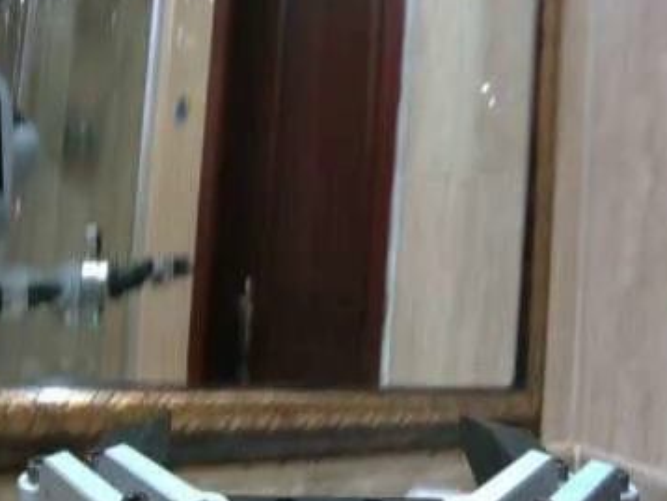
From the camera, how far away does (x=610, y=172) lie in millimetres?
824

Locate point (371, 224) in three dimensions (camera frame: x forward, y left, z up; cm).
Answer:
(114.5, -6.9, 3.7)

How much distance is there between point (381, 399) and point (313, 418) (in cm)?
8.0

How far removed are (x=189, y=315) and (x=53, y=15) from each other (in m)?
0.709

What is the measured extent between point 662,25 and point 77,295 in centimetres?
97.9

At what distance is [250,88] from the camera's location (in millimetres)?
1801

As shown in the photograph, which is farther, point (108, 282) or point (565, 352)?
point (108, 282)

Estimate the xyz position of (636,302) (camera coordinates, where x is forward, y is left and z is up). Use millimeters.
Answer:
(783, -373, -48)

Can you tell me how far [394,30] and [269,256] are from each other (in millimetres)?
643

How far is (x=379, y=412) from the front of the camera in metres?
0.590

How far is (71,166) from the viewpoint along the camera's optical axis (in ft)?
8.068

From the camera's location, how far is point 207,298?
5.730 feet

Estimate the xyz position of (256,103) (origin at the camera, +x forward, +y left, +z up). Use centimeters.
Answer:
(177.3, 23.0, 32.6)

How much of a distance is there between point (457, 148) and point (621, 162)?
10.55 inches

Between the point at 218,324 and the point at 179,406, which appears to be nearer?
the point at 179,406

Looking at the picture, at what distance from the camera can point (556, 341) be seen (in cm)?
83.3

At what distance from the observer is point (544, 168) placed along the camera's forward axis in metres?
0.750

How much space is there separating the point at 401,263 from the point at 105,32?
0.932 m

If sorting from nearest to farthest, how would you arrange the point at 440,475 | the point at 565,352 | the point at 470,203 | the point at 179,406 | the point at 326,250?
the point at 179,406, the point at 440,475, the point at 565,352, the point at 470,203, the point at 326,250

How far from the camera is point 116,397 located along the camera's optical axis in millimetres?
436

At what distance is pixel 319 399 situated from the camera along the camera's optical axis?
21.71 inches

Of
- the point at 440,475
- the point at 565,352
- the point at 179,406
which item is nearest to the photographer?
the point at 179,406

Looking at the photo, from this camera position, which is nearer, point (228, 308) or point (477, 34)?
point (477, 34)
